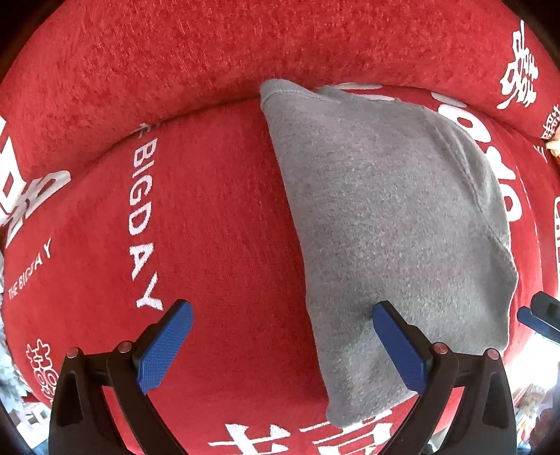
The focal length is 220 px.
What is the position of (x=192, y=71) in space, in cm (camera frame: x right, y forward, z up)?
(-7.9, 13.6, 14.6)

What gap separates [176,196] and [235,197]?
0.203 feet

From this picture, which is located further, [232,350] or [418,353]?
[232,350]

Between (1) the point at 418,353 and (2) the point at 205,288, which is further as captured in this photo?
(2) the point at 205,288

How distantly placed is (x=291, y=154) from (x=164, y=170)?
142 mm

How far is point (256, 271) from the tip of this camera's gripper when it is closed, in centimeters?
4.3

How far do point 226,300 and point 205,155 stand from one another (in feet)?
0.463

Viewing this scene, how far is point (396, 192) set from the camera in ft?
0.423

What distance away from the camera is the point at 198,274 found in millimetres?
169

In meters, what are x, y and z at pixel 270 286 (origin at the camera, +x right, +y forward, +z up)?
(-0.009, 0.165, -0.037)

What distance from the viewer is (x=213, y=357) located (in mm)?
154

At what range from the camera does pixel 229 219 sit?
0.179 meters

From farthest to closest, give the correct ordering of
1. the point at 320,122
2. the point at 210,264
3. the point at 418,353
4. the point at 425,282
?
the point at 210,264 → the point at 320,122 → the point at 425,282 → the point at 418,353

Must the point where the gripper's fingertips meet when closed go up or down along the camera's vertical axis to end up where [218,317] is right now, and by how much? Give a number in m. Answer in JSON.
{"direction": "down", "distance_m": 0.029}

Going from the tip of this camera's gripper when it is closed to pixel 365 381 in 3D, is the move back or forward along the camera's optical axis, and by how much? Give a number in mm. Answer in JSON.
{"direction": "back", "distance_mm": 24}

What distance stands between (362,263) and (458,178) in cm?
12.4

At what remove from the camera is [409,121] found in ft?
0.508

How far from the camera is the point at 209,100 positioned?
190mm

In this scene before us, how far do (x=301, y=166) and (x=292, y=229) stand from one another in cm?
5.4

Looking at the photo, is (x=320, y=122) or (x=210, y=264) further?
(x=210, y=264)

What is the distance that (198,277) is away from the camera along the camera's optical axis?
6.65 inches

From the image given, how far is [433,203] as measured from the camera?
0.129 metres

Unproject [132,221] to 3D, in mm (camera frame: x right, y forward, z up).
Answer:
(-156, 187, 18)

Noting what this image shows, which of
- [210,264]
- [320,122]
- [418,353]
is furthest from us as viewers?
[210,264]

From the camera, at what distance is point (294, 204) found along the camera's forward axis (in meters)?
0.143

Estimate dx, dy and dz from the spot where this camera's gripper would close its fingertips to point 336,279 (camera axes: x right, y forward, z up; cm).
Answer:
(3.2, -1.1, 1.1)

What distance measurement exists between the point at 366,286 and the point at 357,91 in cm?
23.8
